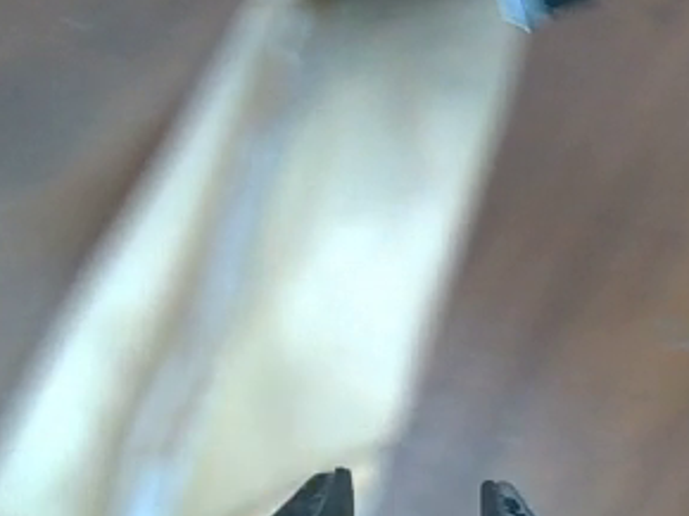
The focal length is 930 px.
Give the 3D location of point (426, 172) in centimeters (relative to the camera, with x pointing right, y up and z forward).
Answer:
(2.6, 2.6, 28.6)

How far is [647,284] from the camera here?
0.324m

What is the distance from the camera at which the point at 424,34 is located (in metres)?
0.318

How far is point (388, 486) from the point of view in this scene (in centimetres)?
27.2

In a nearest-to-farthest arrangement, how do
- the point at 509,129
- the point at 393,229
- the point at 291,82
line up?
the point at 393,229, the point at 291,82, the point at 509,129

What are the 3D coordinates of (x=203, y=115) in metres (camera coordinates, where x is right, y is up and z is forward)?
(-0.041, 0.041, 0.286)

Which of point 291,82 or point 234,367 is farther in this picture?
point 291,82

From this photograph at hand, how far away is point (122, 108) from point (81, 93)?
0.011m

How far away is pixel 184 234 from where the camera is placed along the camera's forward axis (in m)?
0.257

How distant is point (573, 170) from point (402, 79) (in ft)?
0.237

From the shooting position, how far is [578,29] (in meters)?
0.348

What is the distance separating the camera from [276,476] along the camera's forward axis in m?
0.257

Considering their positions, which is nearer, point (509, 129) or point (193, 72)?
point (193, 72)

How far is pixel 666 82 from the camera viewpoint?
355 millimetres

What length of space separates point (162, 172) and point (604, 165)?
0.514 feet

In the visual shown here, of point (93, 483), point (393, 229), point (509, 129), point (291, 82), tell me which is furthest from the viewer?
point (509, 129)

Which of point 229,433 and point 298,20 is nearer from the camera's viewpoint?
point 229,433

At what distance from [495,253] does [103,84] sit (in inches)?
5.15

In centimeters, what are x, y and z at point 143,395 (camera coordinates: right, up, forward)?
(-5.4, -3.8, 26.0)

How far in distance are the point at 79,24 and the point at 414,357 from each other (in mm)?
139

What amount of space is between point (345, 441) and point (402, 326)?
3.7 centimetres

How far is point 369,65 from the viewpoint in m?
0.306

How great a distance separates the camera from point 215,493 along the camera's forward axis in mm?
253
